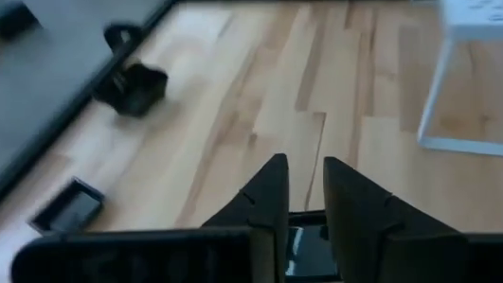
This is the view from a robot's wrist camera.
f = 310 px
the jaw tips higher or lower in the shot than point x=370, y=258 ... higher
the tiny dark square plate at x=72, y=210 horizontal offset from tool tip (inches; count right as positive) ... -9.6
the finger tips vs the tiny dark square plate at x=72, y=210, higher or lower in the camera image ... higher
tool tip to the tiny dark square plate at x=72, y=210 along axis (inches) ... 7.4
